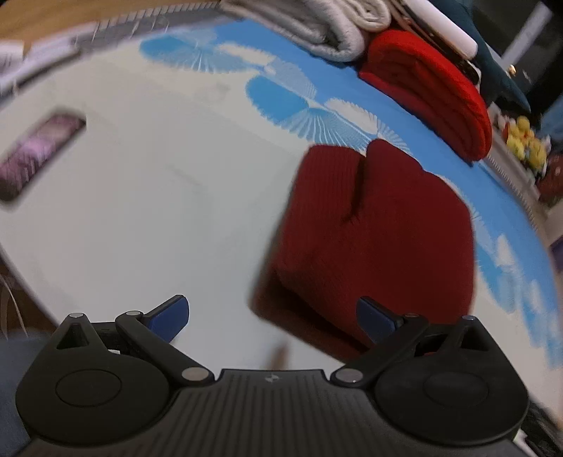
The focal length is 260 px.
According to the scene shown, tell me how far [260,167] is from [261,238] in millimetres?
106

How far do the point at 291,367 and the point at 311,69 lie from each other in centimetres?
69.0

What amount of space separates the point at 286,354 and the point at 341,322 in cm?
5.9

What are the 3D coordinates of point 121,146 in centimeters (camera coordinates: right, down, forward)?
(-18.7, -10.9, 27.1)

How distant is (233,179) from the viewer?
30.4cm

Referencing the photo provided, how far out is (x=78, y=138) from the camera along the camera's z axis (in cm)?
25.3

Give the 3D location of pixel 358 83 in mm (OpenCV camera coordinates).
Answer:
(262, -470, 687)

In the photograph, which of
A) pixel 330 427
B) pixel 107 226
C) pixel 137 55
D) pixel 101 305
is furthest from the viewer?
pixel 137 55

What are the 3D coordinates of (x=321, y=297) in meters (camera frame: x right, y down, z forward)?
(0.039, 0.051, 0.208)

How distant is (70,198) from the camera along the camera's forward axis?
8.47 inches

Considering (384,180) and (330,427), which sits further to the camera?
(384,180)

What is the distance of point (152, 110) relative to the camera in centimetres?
31.9

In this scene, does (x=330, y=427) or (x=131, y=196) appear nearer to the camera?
(x=330, y=427)

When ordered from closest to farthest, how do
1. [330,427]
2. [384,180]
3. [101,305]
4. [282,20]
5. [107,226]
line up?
[330,427] → [101,305] → [107,226] → [384,180] → [282,20]

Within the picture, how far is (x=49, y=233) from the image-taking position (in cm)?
18.9

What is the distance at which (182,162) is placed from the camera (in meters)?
0.29

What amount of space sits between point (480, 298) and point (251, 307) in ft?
1.49

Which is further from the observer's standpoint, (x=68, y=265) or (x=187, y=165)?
(x=187, y=165)

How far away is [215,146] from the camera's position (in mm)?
323

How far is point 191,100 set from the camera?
0.36 metres

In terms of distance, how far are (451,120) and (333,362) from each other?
87.7 cm

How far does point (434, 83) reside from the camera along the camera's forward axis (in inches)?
24.10

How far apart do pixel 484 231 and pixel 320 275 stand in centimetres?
62.0
